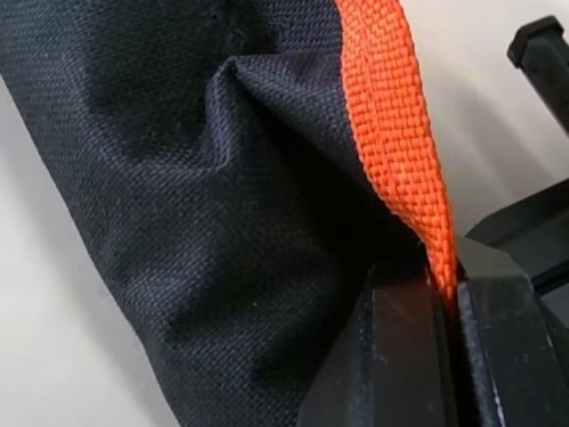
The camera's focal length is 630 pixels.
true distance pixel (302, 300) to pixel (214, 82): 1.6 inches.
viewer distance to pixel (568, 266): 4.5 inches.
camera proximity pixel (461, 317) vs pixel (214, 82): Pixel (461, 317).
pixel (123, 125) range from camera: 4.1 inches.
